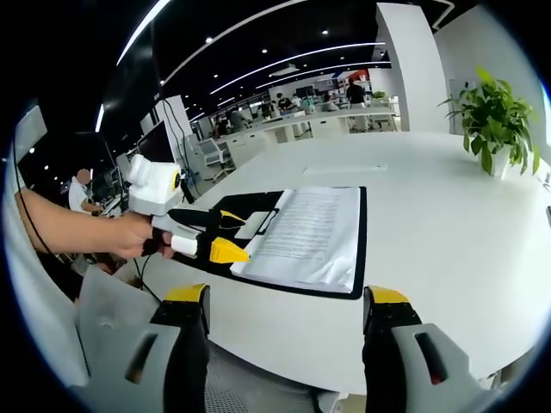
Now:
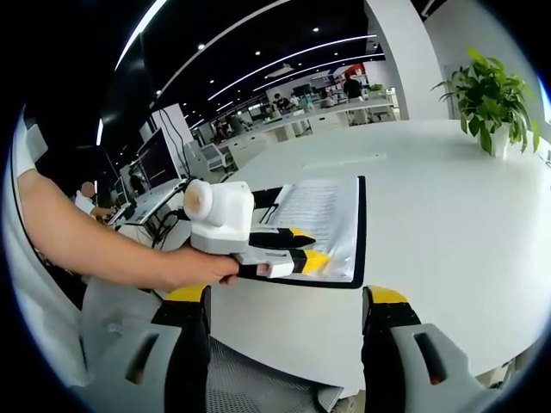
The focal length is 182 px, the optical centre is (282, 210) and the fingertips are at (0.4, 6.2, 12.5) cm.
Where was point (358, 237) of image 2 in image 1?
[358, 249]
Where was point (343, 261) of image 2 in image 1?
[344, 272]
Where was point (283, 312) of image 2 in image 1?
[283, 319]
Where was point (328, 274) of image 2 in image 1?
[328, 283]
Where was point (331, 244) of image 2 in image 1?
[331, 252]
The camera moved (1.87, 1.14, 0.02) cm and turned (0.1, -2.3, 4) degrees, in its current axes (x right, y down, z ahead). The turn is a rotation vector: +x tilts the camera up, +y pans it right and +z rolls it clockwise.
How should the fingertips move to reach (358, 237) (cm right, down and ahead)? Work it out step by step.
Same point in image 1: (358, 249)
Lens distortion: too large to triangulate
Estimated depth ≈ 27.4 cm
Right of the camera ≈ 12.2 cm
Down from the camera ≈ 4.5 cm
Offset = (right, down, depth) - fingertips = (12.2, 4.5, 27.4) - (0.4, 6.2, 12.5) = (11.8, -1.7, 14.9) cm
Between the fingers? no
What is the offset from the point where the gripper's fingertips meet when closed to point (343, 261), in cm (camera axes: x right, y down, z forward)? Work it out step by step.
Same point in image 1: (344, 272)
Lens distortion: small
With the camera's turn undone = (344, 272) rotated by (-0.1, 2.3, -4) degrees = (357, 268)
Shift in x = 357 - 343 = 14 px
Pixels from centre = 357 - 282 = 75 px
Depth = (focal length · move right - pixels from centre · move ahead) / shift = (182 · 1.87 - 75 · 0.02) / 14 = (340.34 - 1.5) / 14 = 338.84 / 14 = 24.2 cm
Right of the camera ≈ 8.7 cm
Down from the camera ≈ 7.2 cm
Offset = (right, down, depth) - fingertips = (8.7, 7.2, 24.2) - (0.4, 6.2, 12.5) = (8.3, 1.0, 11.7) cm
Between the fingers? no
